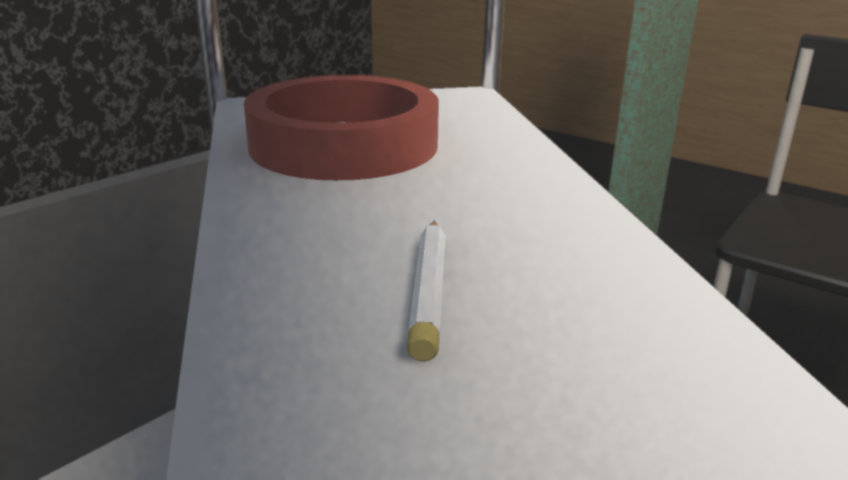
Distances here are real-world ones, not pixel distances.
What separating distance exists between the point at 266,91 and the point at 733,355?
25.9 centimetres

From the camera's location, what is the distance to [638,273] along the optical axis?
0.259 m

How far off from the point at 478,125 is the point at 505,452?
0.257m

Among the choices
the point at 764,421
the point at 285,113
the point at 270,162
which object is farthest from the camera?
the point at 285,113

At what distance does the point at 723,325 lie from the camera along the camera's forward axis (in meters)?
0.230

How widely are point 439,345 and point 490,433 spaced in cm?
4.0

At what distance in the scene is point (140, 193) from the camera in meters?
0.647

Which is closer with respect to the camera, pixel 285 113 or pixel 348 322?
pixel 348 322

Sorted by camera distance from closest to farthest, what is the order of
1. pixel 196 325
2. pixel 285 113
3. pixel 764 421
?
pixel 764 421
pixel 196 325
pixel 285 113

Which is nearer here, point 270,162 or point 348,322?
point 348,322

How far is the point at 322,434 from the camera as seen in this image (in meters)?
0.183

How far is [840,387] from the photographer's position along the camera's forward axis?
6.186 feet

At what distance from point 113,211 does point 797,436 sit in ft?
1.911

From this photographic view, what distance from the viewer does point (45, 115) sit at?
2.785 metres

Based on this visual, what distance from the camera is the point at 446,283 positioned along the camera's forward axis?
0.822 ft

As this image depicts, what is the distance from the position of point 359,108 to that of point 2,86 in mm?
2714

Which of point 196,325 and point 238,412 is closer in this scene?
point 238,412

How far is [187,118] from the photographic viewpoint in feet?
10.889

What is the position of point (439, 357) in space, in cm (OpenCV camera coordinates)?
(0.4, 3.4, 21.2)

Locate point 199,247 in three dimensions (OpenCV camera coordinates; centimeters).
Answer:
(-8.3, 0.3, 27.2)

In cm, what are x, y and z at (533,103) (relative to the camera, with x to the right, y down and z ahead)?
(56.1, -69.9, 374.0)

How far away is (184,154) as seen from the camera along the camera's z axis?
3.346m

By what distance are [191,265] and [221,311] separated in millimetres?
505
